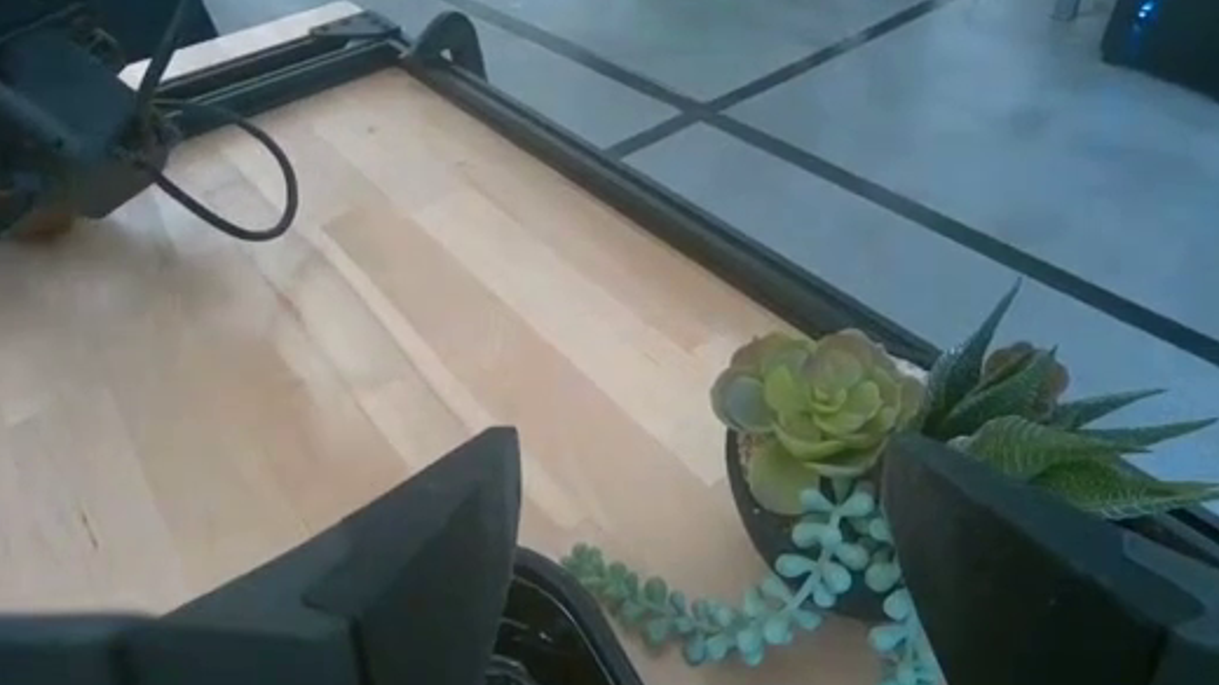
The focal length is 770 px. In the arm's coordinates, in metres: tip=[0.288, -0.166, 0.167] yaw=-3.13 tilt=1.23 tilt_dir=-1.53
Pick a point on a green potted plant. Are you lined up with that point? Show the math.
Green potted plant: pixel (812, 397)
Going straight down, the gripper lands: below the picture
Offset right in the picture ≈ 0.040 m
Offset up in the picture ≈ 0.111 m
Picture right, in the arm's axes = (cos(yaw), sin(yaw)) = (cos(-3.13), sin(-3.13)) = (-1.000, -0.012)
Picture up, in the arm's axes = (-sin(yaw), cos(yaw)) = (0.012, -1.000)
Move = offset right · picture right + offset up · picture up = 0.040 · (-1.000, -0.012) + 0.111 · (0.012, -1.000) = (-0.039, -0.111) m
Target = tip + move = (0.288, -0.166) + (-0.039, -0.111) = (0.249, -0.277) m
Length of the move = √((-0.039)² + (-0.111)²) = 0.118 m
Lined up (within 0.02 m)? 0.118 ≥ 0.02, so no
